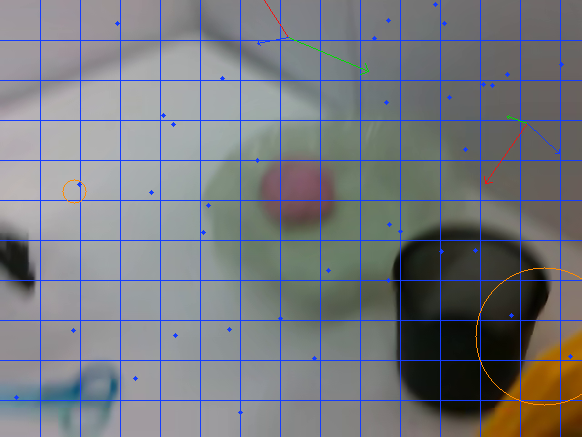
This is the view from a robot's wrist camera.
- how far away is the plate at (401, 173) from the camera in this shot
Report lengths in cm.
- roughly 50.3 cm
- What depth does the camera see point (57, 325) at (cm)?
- roughly 45.0 cm
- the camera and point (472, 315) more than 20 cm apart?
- yes
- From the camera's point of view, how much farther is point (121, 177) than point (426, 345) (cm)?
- roughly 27.2 cm
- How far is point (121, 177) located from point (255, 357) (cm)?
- roughly 28.7 cm
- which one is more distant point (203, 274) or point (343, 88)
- point (343, 88)
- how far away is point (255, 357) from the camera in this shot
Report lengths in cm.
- roughly 40.5 cm
